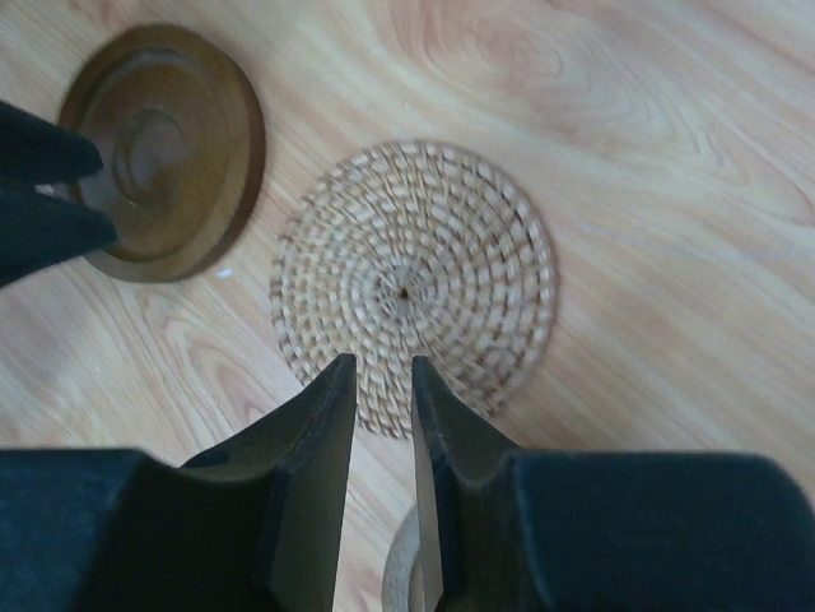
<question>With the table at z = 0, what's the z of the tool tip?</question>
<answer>around 3.5 cm</answer>
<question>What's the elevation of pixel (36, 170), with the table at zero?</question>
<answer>around 3.5 cm</answer>
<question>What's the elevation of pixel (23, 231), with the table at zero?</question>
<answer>around 6.1 cm</answer>
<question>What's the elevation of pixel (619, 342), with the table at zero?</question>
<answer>around 0.0 cm</answer>
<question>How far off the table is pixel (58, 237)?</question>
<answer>around 5.2 cm</answer>
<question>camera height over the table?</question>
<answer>around 17.3 cm</answer>
